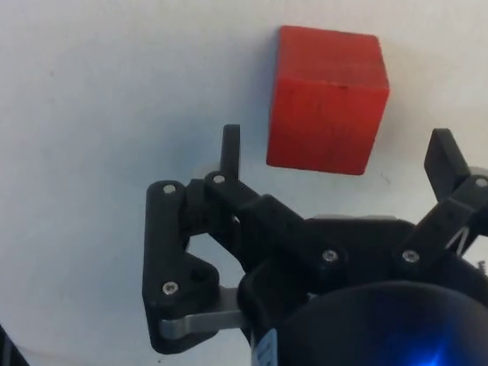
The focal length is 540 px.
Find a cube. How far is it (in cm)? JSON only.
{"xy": [328, 97], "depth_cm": 23.5}
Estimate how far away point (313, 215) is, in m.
0.35
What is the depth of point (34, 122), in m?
0.31
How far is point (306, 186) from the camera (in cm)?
33.9
